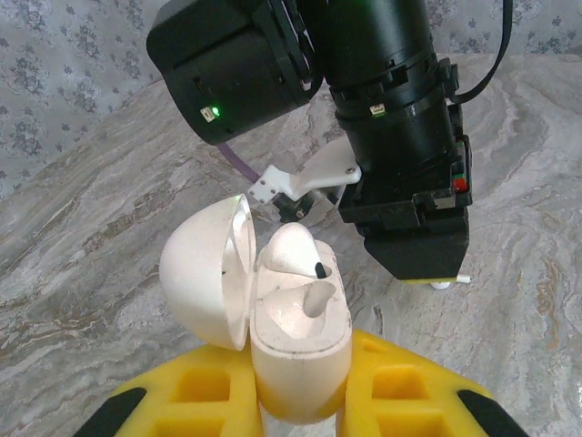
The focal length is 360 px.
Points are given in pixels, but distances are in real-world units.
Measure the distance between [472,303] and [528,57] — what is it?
420mm

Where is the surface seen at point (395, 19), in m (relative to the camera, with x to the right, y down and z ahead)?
(0.044, -0.088, 0.155)

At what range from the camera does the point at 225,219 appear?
3.04 inches

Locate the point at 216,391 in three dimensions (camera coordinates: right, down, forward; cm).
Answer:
(-1.6, 3.4, 7.1)

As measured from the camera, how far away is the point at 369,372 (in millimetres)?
67

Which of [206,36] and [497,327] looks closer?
[206,36]

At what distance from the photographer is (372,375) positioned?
67 mm

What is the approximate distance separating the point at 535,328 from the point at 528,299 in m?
0.023

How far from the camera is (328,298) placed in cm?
7.6

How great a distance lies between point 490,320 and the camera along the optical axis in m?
0.257

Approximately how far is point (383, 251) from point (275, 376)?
167 millimetres

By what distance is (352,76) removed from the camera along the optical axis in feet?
0.563

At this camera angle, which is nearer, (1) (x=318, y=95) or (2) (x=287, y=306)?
(2) (x=287, y=306)

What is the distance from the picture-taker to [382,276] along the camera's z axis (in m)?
0.297

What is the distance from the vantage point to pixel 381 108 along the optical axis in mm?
178

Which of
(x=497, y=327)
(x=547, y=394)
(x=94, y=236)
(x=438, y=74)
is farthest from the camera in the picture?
(x=94, y=236)

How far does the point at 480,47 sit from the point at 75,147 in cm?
67.4

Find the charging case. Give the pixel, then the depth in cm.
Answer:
[300, 356], 6.2 cm
